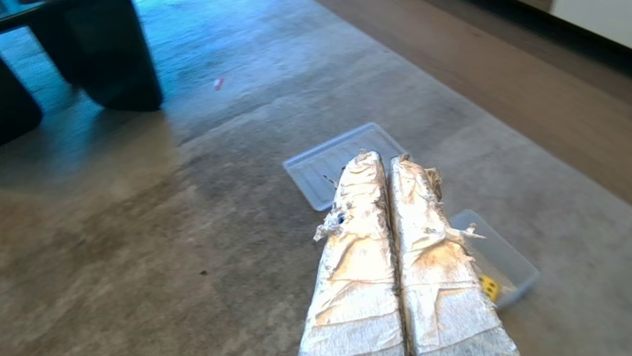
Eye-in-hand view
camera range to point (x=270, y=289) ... 81.9cm
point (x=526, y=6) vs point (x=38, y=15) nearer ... Point (x=38, y=15)
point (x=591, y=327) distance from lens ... 67.7cm
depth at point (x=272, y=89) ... 127.9cm
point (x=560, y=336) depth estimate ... 67.5cm
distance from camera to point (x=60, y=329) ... 82.6cm
